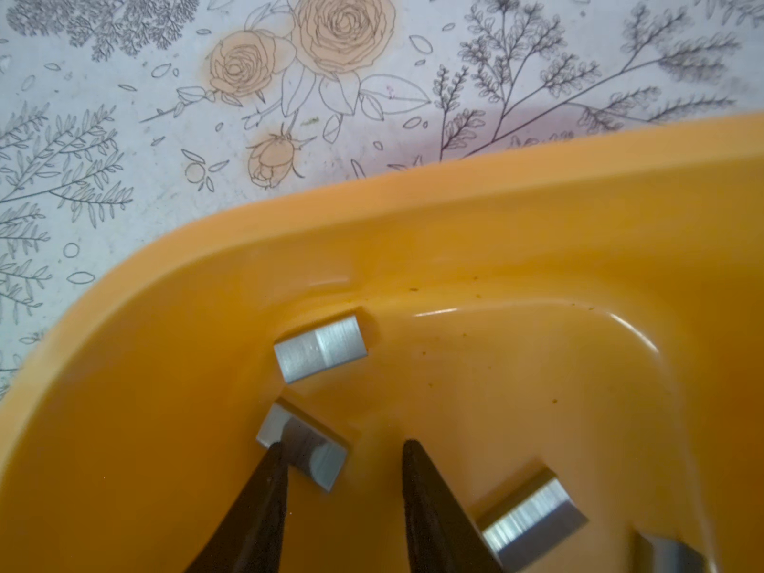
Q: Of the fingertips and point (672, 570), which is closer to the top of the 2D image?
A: the fingertips
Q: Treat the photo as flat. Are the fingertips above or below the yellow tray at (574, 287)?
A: below
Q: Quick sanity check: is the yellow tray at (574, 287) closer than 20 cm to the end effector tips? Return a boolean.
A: true
